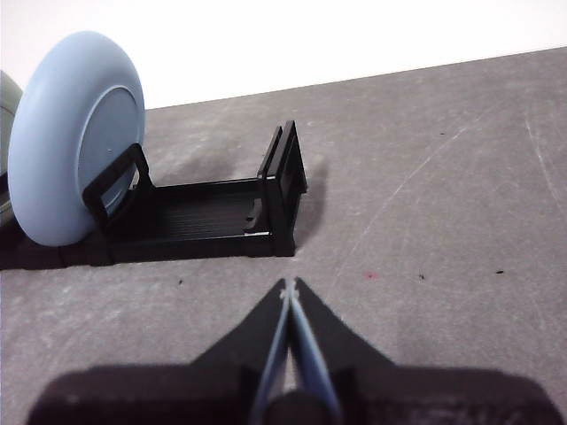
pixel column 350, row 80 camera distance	737 millimetres.
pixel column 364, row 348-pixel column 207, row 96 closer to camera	Pixel column 364, row 348.
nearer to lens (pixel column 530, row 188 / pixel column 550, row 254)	Pixel column 550, row 254.
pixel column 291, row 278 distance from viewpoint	319 millimetres.
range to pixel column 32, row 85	277 millimetres.
